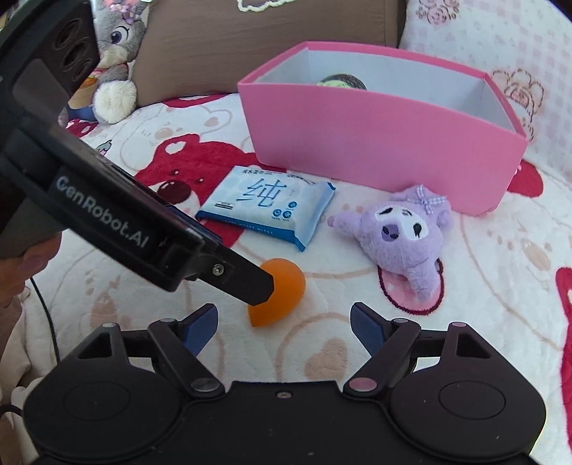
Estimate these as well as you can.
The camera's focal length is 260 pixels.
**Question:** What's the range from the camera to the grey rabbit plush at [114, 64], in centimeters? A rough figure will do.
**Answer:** 46

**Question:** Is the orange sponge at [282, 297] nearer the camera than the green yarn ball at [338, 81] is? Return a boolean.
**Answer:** true

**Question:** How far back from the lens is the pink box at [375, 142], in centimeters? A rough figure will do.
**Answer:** 23

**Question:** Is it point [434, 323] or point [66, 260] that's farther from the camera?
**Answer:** point [66, 260]

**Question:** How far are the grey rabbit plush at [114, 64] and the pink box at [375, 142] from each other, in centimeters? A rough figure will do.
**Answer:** 68

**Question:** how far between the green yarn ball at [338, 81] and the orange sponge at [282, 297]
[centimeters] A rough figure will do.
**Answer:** 27

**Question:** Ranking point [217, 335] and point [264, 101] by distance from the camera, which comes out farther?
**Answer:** point [264, 101]

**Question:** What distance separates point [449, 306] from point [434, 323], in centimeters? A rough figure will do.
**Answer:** 2

